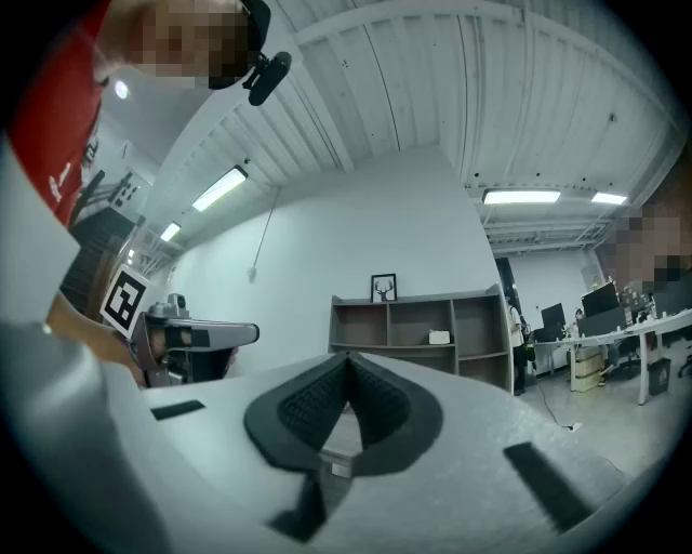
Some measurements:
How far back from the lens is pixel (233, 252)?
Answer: 69.1in
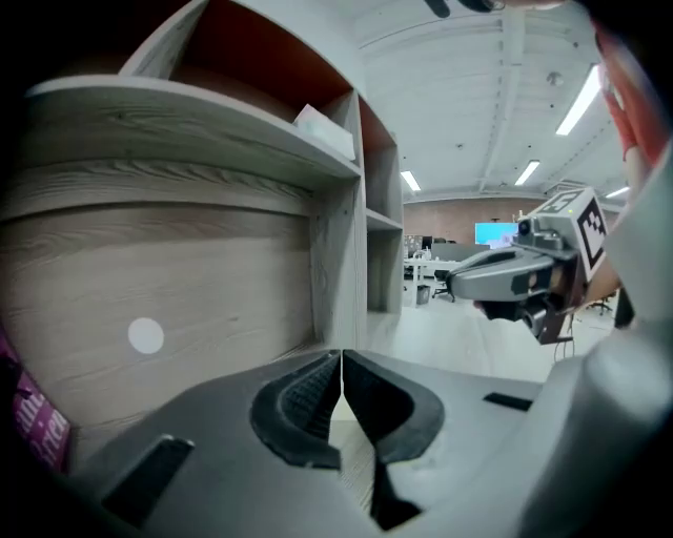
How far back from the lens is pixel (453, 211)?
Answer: 155.5in
